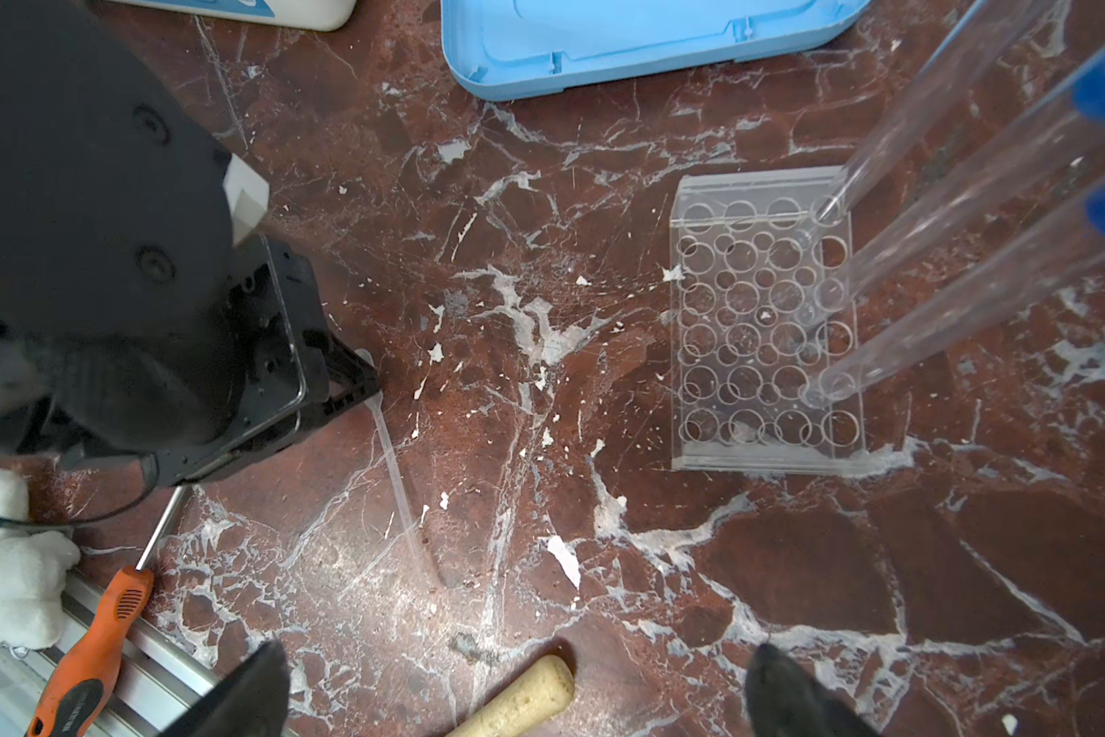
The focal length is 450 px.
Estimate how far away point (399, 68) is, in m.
0.31
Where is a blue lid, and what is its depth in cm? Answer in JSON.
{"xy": [521, 46], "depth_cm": 28.5}
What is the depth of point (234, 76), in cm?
33.4
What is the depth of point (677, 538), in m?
0.23
